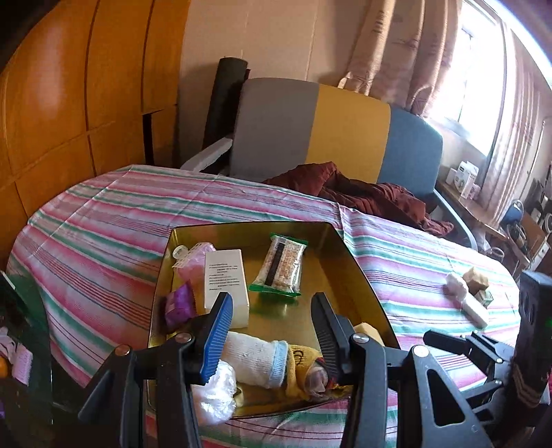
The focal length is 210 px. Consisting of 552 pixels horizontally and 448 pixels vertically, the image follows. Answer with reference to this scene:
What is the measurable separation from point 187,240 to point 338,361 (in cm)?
31.5

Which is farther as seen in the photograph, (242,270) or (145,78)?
(145,78)

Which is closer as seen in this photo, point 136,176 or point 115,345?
point 115,345

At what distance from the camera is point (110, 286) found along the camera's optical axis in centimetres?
26.7

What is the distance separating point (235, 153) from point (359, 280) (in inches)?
36.59

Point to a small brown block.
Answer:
(476,277)

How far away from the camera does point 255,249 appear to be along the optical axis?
37.1cm

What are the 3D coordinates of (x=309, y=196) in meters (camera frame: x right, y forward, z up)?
(0.102, 0.556, 0.120)

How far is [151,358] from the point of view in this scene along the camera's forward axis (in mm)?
65

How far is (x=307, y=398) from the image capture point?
162 millimetres

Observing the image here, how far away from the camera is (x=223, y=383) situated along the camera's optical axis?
0.145 m

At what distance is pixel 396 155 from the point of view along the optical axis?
86.8cm

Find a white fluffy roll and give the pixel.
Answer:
[469, 298]

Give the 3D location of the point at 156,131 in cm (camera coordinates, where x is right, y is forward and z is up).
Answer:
(-65.3, 96.6, 62.5)

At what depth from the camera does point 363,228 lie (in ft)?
1.552

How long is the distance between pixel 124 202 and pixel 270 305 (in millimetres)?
450

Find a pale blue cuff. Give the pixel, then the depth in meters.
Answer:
(278,364), 0.183 meters

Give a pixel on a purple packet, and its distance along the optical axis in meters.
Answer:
(179, 305), 0.225 meters

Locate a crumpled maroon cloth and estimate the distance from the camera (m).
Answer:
(373, 193), 0.621 m

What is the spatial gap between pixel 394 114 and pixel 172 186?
104.7 centimetres

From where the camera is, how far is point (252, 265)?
1.129 ft

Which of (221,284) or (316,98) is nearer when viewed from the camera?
(221,284)
